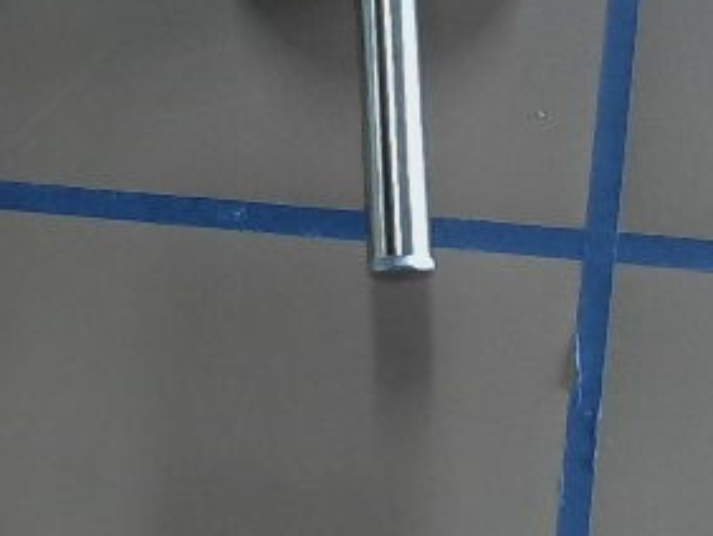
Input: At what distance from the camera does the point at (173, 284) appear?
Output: In this image, the depth of the point at (173, 284) is roughly 39.0 cm.
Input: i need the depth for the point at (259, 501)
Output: Seen from the camera, the point at (259, 501) lies at a depth of 38.1 cm.
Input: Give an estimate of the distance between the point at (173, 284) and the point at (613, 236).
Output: Taking depth into account, the point at (173, 284) and the point at (613, 236) are 14.5 cm apart.
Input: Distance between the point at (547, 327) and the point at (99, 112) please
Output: The 3D distance between the point at (547, 327) and the point at (99, 112) comes to 16.6 cm.
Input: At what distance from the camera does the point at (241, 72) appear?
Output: The point at (241, 72) lies at roughly 39.3 cm from the camera.
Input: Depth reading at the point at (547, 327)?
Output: Measured from the camera, the point at (547, 327) is 37.4 cm away.
